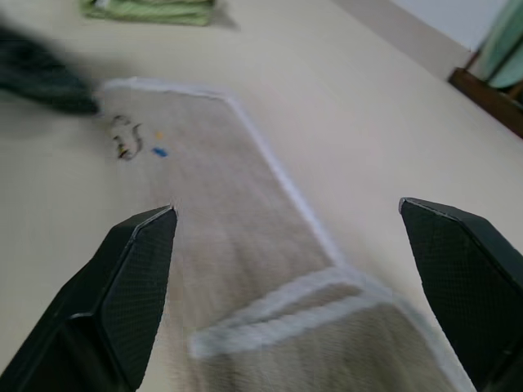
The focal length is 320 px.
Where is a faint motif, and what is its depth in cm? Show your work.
Pixel: (127, 137)
Endpoints: (112, 138), (139, 135)
Apparent span = sqrt((139 - 112)^2 + (138 - 135)^2) = 27 px
Real span: about 1.9 cm
Distance from the camera = focal length * real span / apparent span = 320 * 1.9 / 27 = 22.5 cm
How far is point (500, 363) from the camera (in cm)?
6.2
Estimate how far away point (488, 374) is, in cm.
6.4
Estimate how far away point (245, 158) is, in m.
0.25
